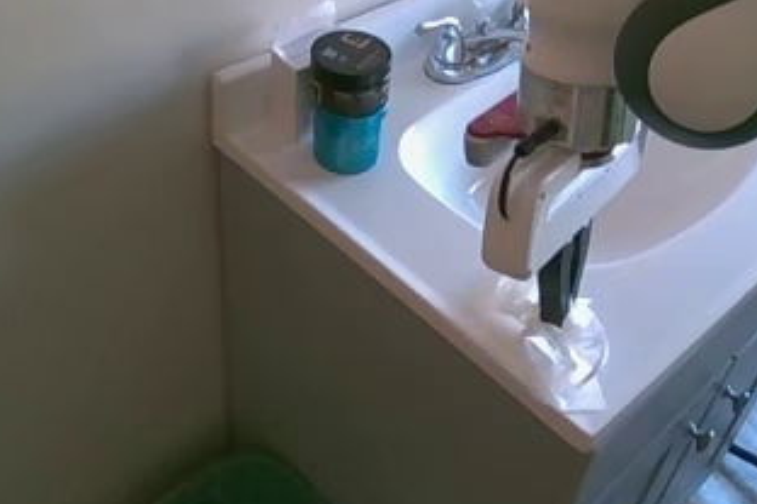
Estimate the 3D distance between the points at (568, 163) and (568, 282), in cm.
12.8
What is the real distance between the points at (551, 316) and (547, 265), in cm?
5.4
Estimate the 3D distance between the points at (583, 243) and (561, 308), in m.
0.055
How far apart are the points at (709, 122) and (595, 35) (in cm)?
11.9
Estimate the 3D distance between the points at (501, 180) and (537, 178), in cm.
2.4
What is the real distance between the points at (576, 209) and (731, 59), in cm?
20.9
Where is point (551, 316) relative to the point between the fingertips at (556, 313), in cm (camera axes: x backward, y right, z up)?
0.8, -0.5, -0.1
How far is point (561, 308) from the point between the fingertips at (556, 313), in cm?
2.1
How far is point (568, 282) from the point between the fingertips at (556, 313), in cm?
4.4
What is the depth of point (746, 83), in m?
0.498
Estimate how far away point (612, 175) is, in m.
0.723
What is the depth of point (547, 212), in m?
0.635
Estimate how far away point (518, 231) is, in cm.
62.4
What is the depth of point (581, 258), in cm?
74.2
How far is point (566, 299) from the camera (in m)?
0.743
